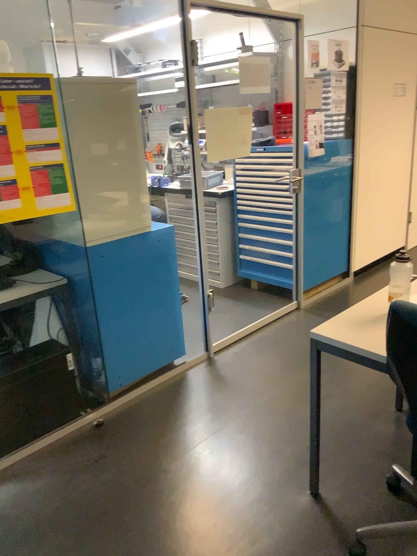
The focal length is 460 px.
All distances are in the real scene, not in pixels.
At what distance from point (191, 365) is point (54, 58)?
1.87 metres

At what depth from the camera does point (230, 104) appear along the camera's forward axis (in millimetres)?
4004

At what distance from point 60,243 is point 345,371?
1.78m

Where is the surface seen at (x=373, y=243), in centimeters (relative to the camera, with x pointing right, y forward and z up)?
(161, 447, 28)

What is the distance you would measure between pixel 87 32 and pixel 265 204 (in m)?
2.01

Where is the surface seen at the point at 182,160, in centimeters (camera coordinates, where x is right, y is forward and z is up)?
(-25, 450, 109)

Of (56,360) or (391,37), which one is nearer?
(56,360)

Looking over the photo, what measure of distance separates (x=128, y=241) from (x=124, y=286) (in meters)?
0.25

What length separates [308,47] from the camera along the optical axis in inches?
128

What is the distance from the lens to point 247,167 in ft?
12.7

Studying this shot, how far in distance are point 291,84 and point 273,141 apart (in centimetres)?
51

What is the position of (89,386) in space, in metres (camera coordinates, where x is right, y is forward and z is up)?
(-0.68, 2.64, -0.66)

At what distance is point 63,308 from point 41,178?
0.81 m

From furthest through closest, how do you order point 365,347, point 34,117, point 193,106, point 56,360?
1. point 193,106
2. point 56,360
3. point 34,117
4. point 365,347

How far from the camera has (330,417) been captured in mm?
2348

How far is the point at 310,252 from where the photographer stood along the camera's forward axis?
3.78 meters

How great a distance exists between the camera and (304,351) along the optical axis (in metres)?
3.06

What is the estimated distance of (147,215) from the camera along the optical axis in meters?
2.57

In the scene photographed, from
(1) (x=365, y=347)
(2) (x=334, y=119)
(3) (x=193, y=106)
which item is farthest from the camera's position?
(2) (x=334, y=119)

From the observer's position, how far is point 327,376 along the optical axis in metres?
2.74

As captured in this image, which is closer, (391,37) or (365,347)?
(365,347)

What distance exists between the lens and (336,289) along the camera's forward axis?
13.6 feet

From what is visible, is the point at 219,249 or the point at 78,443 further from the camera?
the point at 219,249
